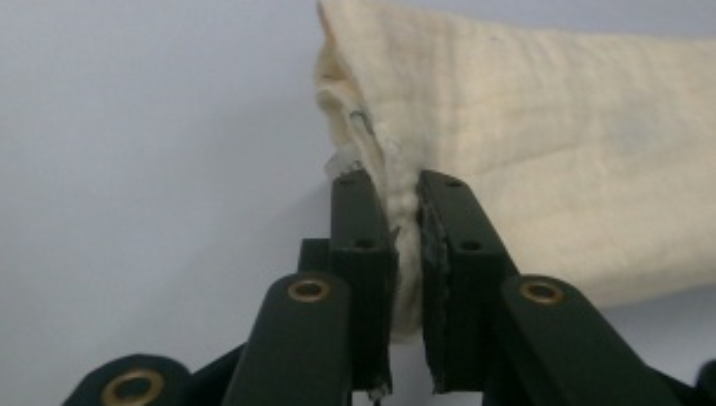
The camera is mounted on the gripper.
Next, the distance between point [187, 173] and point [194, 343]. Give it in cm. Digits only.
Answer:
5.3
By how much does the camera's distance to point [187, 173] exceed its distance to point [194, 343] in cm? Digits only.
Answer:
2.5
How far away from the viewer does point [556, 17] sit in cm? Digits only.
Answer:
18.6
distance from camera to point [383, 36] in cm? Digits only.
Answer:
13.6
